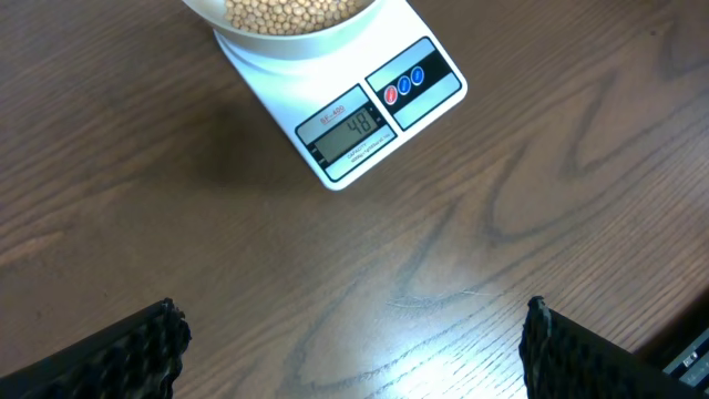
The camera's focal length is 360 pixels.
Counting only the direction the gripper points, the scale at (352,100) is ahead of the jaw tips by 23 cm.
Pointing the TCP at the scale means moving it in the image up.
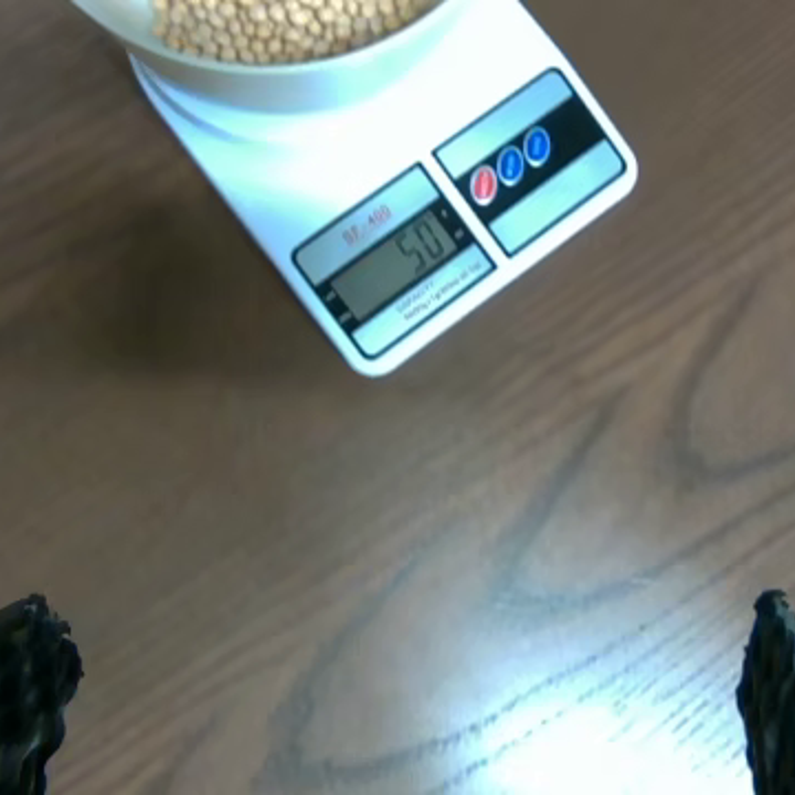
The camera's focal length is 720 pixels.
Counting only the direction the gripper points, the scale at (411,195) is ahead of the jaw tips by 23 cm.
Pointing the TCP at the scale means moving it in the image up.
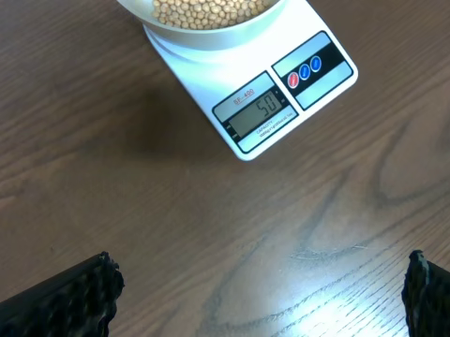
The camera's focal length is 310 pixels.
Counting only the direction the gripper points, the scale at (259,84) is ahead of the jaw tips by 23 cm.
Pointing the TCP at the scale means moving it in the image up.
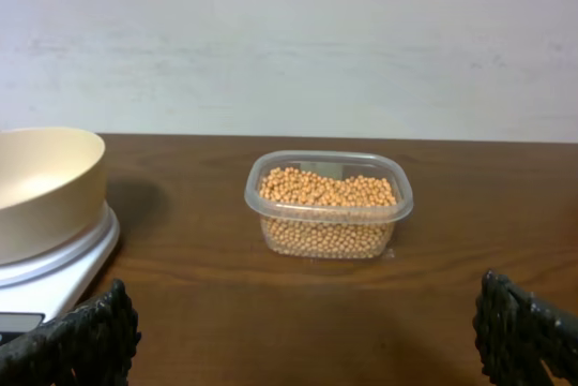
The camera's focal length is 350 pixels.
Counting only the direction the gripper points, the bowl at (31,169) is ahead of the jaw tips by 27 cm.
